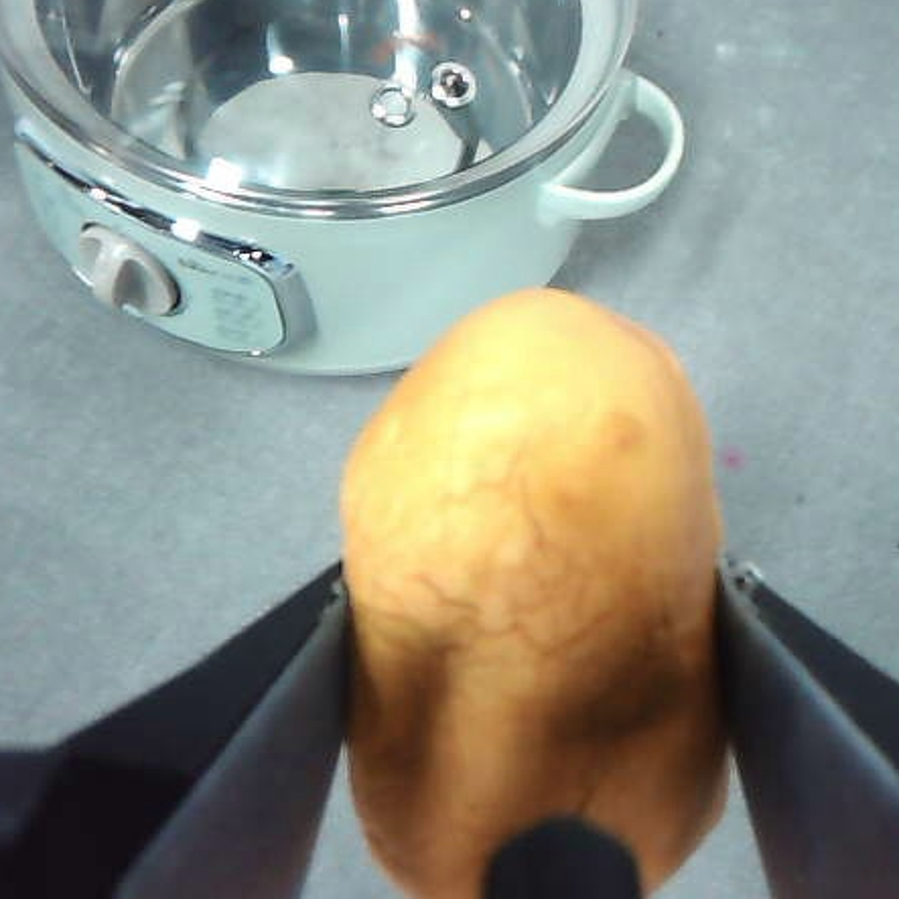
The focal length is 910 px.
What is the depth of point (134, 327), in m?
0.41
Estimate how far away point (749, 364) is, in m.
0.46
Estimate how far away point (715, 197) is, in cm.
50.6
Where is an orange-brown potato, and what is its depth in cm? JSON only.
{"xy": [530, 504], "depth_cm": 10.2}
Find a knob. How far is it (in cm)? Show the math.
Pixel: (124, 279)
Endpoints: (80, 253), (176, 301)
Size in the image = √((176 - 80)² + (301 - 253)²) = 107 px
Physical size ≈ 3.8 cm
Distance from the camera = focal length · physical size / size in the image = 910 · 3.8 / 107 = 32.3 cm
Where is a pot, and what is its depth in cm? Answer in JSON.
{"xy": [293, 153], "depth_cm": 45.1}
